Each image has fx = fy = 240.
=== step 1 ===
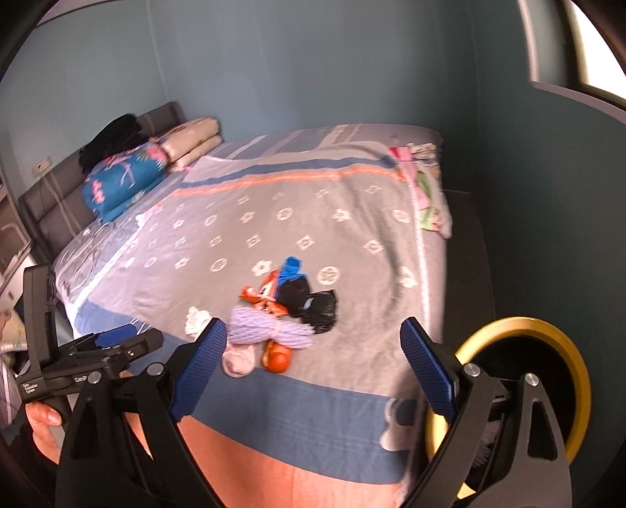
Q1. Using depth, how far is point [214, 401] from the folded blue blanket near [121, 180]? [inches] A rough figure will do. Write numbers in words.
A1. Fifty-eight inches.

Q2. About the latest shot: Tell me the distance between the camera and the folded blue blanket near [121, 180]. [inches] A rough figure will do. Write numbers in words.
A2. Forty-three inches.

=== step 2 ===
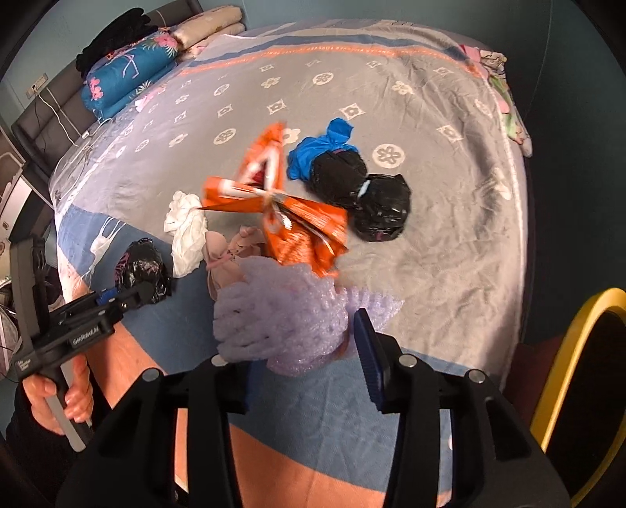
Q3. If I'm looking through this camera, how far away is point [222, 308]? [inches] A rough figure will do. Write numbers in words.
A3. Four inches.

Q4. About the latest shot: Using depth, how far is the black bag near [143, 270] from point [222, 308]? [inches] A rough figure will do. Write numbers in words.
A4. Six inches.

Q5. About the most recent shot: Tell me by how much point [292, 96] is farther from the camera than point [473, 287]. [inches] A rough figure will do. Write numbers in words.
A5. Eight inches.

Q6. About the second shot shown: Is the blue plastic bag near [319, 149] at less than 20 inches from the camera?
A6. Yes.

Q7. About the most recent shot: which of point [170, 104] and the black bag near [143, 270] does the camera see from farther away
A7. Point [170, 104].

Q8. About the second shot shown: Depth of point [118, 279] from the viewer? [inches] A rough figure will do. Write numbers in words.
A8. Seven inches.

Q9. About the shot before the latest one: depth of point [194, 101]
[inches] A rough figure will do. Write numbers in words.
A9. Seventy-one inches.

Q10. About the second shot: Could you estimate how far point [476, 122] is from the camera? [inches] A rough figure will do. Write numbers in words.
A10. Ten inches.

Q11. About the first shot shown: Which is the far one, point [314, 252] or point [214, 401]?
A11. Point [314, 252].

